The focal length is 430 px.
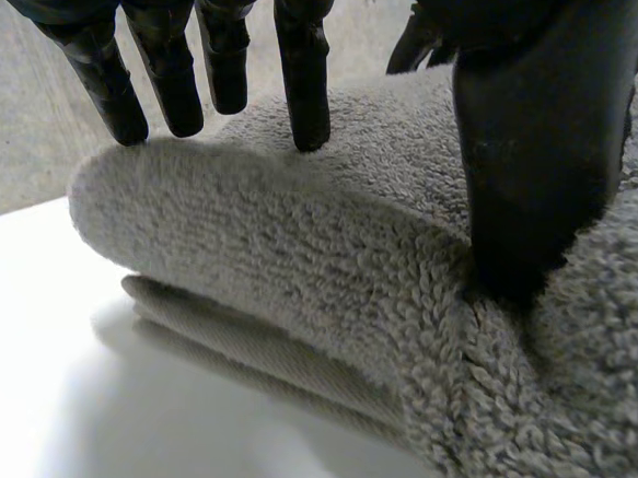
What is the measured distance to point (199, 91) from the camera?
0.707 m

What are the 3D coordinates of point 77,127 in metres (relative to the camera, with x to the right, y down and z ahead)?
(-0.344, -0.159, 0.602)

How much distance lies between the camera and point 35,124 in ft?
1.873

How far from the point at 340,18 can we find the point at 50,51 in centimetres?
53.4

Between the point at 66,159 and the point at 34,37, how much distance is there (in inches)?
6.22

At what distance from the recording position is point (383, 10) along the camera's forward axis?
0.928 meters

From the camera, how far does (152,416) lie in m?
0.264

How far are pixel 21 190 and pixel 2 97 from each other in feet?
0.394

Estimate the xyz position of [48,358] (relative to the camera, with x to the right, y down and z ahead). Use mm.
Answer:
(-200, 88, 310)

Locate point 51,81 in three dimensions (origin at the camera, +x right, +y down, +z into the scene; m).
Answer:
(-0.363, -0.214, 0.575)

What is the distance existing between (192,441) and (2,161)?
51.0 cm

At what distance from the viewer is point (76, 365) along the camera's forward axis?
0.994ft

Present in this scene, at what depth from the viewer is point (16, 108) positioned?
0.555 metres

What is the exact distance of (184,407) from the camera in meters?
0.270

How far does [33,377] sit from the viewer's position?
29.3 cm

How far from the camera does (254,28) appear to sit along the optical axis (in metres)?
0.751

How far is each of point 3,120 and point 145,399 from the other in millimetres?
479
